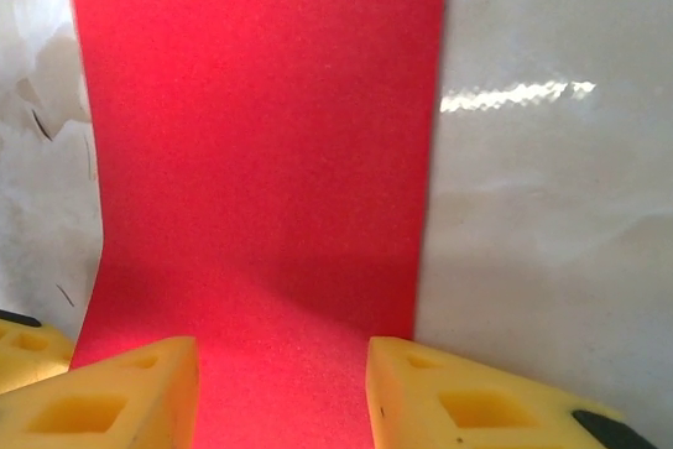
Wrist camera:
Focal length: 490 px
What is the Euclidean distance from the gripper fingertips to the red sheet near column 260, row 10? Give it in centimeters. No need to be exact. Leave out the unit. 7
